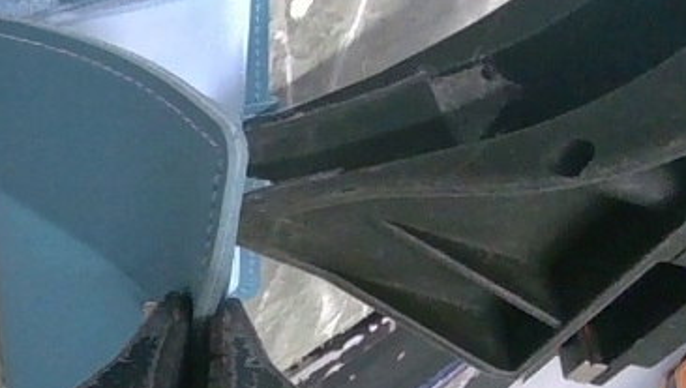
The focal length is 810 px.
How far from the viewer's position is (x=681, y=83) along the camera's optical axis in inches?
5.89

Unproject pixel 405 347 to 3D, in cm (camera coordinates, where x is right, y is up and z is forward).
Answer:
(2.6, -6.7, 35.4)

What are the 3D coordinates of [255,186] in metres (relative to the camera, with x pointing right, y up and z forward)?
(-0.022, 0.002, 0.201)

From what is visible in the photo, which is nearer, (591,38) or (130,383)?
(130,383)

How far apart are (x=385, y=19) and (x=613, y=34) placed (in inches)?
3.41

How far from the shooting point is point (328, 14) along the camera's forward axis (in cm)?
23.5

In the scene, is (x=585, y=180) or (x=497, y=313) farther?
(x=497, y=313)

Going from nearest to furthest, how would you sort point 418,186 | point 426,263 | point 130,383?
point 130,383 → point 418,186 → point 426,263

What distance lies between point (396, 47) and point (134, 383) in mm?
189

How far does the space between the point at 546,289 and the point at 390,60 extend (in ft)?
0.348

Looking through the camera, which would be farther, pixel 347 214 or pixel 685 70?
pixel 347 214

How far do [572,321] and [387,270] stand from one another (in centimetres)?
4.2

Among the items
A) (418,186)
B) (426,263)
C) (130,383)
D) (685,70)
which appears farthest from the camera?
(426,263)

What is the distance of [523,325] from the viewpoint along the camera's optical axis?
19.9 cm

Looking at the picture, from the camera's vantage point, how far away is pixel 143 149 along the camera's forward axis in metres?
0.143

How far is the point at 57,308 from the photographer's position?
174 mm

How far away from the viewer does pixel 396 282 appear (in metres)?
0.197

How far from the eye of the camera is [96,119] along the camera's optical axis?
147 mm

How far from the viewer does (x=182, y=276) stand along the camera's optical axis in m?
0.145

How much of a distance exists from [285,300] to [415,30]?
0.099 m

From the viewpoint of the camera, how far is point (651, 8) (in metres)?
0.181

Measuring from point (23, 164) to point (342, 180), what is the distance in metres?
0.068

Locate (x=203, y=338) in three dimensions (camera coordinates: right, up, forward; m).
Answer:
(-0.021, -0.022, 0.121)
